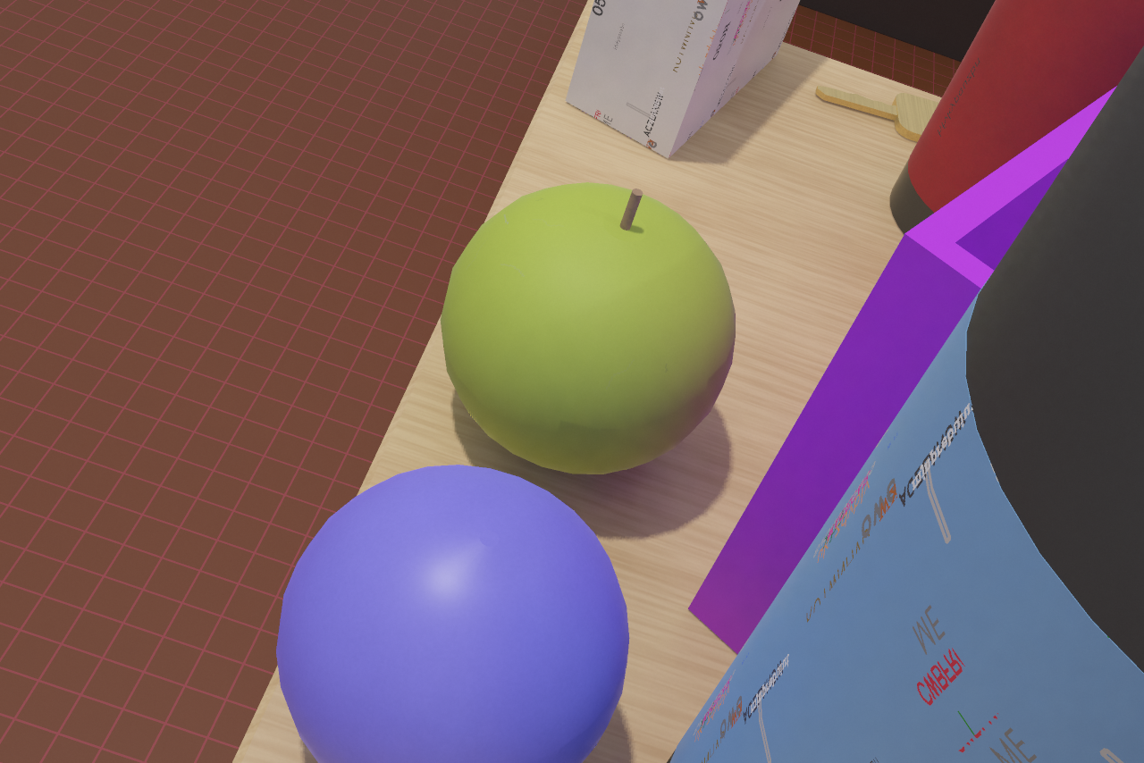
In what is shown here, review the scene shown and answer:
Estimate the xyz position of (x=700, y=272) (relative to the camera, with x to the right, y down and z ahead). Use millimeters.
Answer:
(30, -25, 283)

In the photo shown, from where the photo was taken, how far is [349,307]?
166.8 cm

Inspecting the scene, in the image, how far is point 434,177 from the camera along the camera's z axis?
1904 mm

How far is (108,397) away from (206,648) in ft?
1.19

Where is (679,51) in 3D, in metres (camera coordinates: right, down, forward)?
(0.035, -0.106, 0.394)

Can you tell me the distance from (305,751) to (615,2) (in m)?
0.26

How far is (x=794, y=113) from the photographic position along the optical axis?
0.46 meters

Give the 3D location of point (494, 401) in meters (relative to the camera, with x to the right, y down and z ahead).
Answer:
(-0.018, 0.005, 0.281)

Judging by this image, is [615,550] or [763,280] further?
[763,280]

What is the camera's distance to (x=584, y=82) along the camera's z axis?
0.42m

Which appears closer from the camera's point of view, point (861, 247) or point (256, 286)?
point (861, 247)

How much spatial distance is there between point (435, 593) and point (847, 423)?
87 millimetres

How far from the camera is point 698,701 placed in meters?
0.28

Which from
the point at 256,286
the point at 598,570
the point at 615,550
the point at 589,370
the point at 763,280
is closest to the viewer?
the point at 598,570

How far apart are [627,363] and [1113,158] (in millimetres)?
163

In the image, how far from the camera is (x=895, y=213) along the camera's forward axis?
428 mm

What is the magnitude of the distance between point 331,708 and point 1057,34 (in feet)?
0.93

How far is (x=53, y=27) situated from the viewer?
1922 mm

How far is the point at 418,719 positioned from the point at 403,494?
0.133 feet

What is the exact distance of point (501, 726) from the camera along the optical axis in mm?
205

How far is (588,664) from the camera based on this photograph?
0.702ft

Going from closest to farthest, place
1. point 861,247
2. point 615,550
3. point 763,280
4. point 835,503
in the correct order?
point 835,503 → point 615,550 → point 763,280 → point 861,247

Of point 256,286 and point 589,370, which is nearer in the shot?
point 589,370
